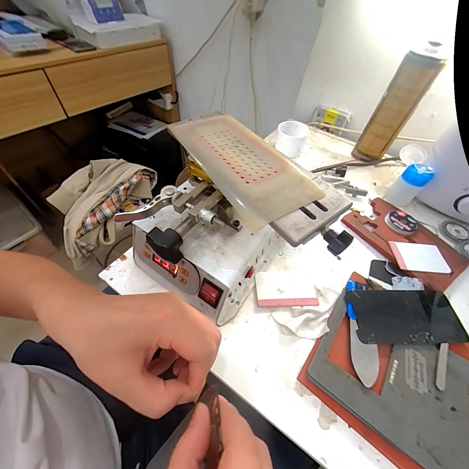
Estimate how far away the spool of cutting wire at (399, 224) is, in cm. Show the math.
Edges: (387, 213), (415, 232)
Physical size ≈ 5.8 cm
Size in pixels = √((415 - 387)² + (232 - 213)²) = 34 px
Focal length ≈ 220 px
Distance from the camera = focal length × physical size / size in pixels = 220 × 5.8 / 34 = 37.5 cm
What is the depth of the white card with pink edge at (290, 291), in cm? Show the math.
Edges: (255, 289), (314, 288)
Physical size ≈ 8.1 cm
Size in pixels = √((314 - 255)² + (289 - 288)²) = 59 px
Distance from the camera = focal length × physical size / size in pixels = 220 × 8.1 / 59 = 30.2 cm
